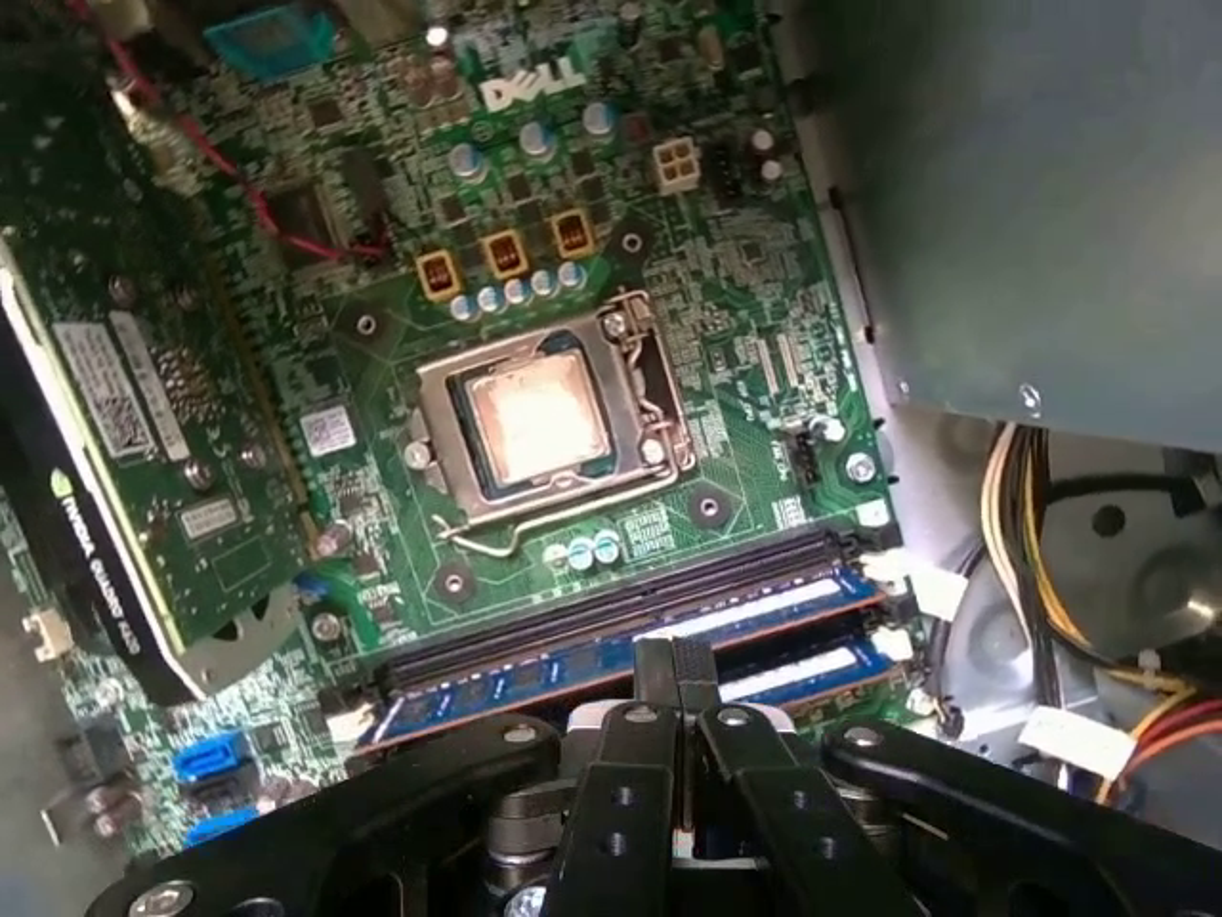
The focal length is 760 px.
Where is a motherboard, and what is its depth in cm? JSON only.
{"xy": [430, 316], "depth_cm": 20.3}
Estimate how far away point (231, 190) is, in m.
0.199
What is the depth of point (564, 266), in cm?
19.5
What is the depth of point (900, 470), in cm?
22.0
